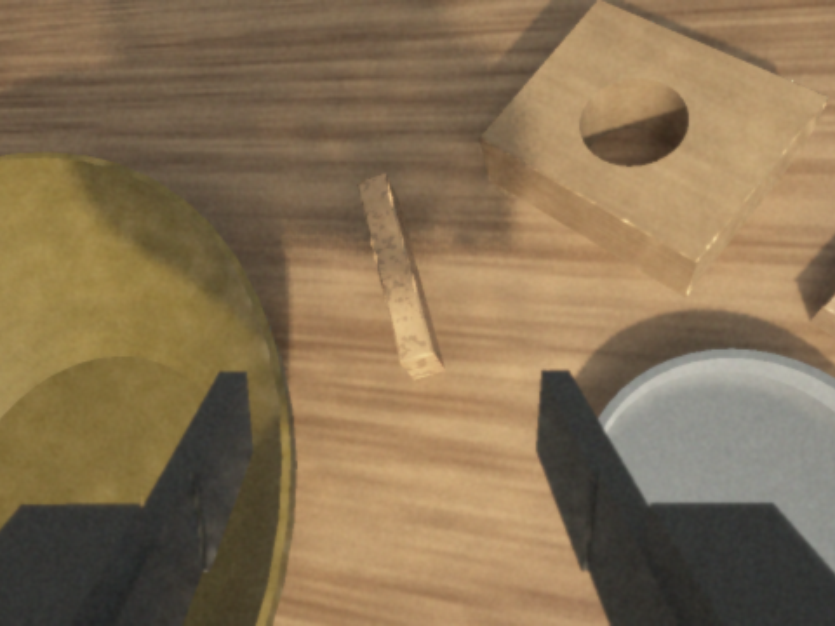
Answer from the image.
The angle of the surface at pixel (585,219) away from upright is 0°.
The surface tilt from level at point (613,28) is 0°.
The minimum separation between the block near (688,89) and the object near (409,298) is 3.1cm.
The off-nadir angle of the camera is 24°.
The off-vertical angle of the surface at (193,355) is 42°.
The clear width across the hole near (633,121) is 3.0cm.
